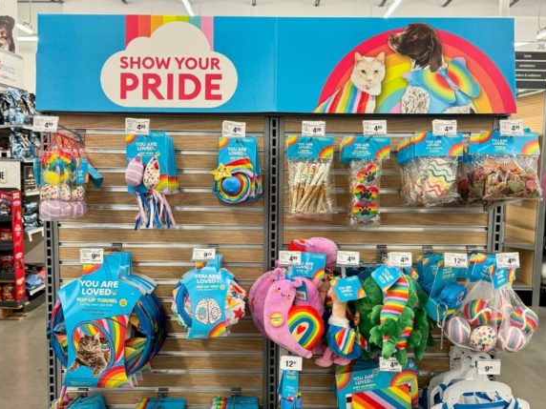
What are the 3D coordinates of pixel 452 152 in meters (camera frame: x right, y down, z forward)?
(0.82, -0.24, 2.21)

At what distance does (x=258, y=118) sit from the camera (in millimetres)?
2438

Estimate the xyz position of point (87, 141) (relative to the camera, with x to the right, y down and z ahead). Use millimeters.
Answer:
(-942, -320, 2446)

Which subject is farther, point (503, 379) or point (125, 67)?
point (503, 379)

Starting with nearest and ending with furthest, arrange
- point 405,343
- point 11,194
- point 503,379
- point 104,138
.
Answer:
point 405,343 < point 104,138 < point 503,379 < point 11,194

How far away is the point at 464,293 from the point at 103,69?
1.99 metres

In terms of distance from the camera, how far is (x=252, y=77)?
236 centimetres

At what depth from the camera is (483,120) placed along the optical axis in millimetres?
2464

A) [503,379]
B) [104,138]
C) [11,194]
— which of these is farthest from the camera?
[11,194]

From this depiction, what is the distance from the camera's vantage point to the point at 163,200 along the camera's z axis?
7.44ft

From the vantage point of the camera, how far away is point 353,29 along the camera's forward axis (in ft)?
7.63

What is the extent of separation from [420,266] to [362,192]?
49cm

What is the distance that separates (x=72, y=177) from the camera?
225 cm

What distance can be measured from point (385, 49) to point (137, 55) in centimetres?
120

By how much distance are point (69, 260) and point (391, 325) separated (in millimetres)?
1646

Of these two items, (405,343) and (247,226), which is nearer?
(405,343)

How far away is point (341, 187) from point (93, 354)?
4.57ft

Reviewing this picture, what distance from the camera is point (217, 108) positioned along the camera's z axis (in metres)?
2.36

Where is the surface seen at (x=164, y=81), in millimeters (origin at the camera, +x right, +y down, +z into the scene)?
(-528, -600, 2348)

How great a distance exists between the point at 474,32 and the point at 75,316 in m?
2.28

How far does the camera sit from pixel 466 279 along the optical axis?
230cm

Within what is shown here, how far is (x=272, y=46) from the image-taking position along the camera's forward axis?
233cm

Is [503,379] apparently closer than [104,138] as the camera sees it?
No
